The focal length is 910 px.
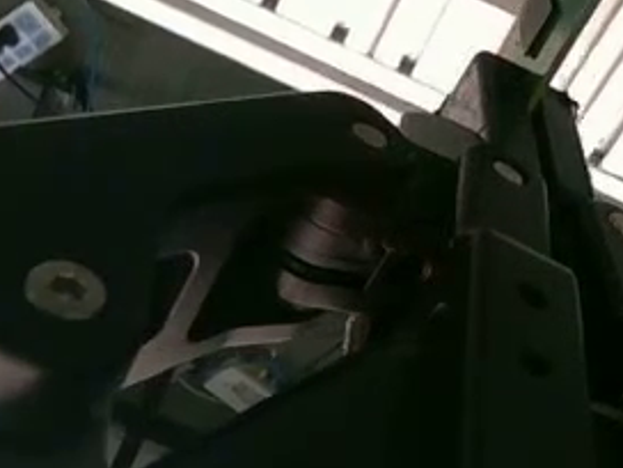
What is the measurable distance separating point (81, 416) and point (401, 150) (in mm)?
55

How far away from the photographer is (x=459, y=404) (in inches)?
2.97

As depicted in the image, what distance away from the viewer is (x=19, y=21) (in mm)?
1482

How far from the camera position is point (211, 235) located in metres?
0.098

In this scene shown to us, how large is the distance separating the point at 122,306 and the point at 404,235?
0.152 feet

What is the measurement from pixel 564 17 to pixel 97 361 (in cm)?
11.2

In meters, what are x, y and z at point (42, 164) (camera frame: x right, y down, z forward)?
(-0.024, -0.007, 0.088)

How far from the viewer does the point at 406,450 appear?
0.076 meters

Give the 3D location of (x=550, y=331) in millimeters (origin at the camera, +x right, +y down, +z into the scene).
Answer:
(24, 10, 88)

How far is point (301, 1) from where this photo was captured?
0.478 m

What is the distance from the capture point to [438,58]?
482 mm

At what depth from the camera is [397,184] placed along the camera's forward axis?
0.367 feet

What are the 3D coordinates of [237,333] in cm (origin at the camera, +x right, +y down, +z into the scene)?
(-0.8, 1.1, 10.8)

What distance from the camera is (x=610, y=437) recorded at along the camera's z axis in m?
0.089

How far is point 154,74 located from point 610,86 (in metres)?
1.130

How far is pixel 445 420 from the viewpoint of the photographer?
0.076m
